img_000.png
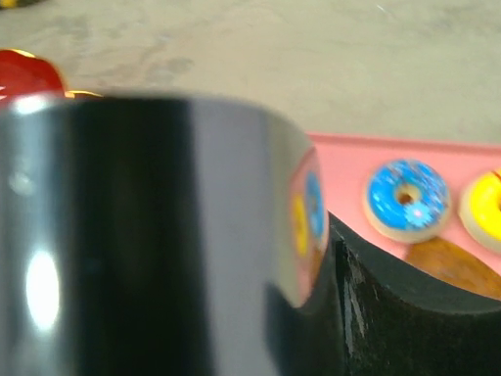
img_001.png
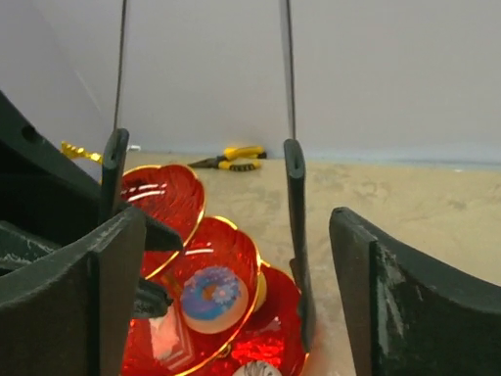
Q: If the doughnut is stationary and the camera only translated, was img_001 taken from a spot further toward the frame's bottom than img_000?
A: No.
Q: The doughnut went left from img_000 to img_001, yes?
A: Yes.
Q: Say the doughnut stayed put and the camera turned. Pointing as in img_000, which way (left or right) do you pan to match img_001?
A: Right.
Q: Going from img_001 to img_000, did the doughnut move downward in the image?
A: No.
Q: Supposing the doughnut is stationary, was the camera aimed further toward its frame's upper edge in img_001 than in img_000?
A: Yes.
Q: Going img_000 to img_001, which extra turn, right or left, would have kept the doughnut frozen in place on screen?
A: Left.
